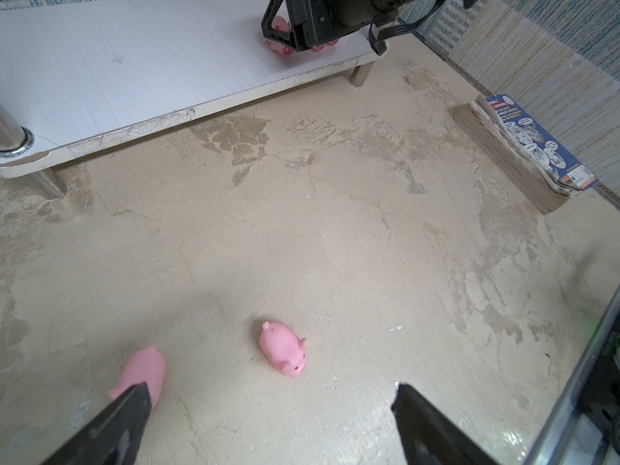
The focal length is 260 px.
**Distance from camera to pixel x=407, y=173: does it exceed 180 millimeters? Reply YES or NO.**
YES

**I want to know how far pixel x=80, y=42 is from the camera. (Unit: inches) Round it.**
9 inches or so.

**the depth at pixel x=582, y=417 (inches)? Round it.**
Close to 12 inches.

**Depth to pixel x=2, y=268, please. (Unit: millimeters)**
It's about 191 millimeters away.

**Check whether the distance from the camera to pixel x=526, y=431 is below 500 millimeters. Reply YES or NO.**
YES

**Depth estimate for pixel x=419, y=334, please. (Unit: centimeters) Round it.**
29 centimeters or so.

